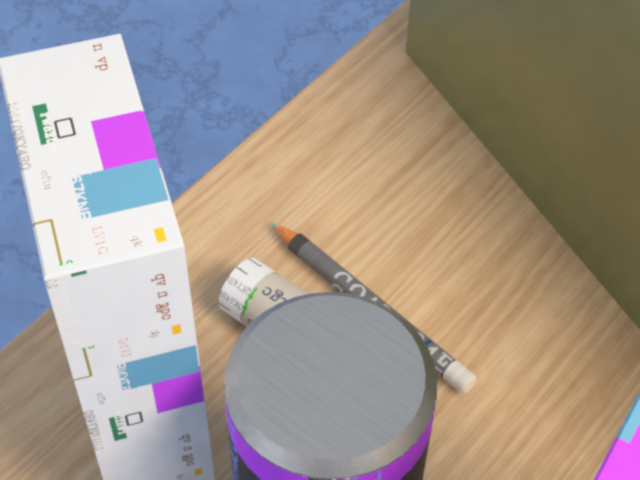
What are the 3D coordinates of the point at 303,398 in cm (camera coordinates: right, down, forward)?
(-0.5, 4.8, 38.0)

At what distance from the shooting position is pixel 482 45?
56.3 cm

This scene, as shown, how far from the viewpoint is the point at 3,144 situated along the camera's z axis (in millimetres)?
1468

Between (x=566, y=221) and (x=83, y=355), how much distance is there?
26.1cm

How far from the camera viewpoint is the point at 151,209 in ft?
1.161

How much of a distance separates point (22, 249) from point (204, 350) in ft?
2.928

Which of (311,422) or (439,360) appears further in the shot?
(439,360)

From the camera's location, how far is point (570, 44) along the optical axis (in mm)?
498

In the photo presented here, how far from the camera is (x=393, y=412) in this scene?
1.238 ft

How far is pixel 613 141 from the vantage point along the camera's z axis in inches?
19.63

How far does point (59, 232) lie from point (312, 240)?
228mm

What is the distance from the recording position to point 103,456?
0.427m

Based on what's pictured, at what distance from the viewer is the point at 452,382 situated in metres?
0.517

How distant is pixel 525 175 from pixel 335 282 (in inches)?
4.12

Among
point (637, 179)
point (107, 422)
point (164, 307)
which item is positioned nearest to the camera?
point (164, 307)

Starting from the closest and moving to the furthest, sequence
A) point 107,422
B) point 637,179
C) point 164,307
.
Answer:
point 164,307 → point 107,422 → point 637,179

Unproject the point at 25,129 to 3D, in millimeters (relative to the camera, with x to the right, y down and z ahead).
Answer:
(-87, -33, 371)

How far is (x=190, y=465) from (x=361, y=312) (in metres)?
0.098

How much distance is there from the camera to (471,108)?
0.597 m

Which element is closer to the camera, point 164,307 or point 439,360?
point 164,307

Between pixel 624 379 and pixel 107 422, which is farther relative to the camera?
pixel 624 379

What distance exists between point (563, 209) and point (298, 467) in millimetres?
234

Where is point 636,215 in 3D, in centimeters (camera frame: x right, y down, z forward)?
(12.7, -1.0, 50.6)
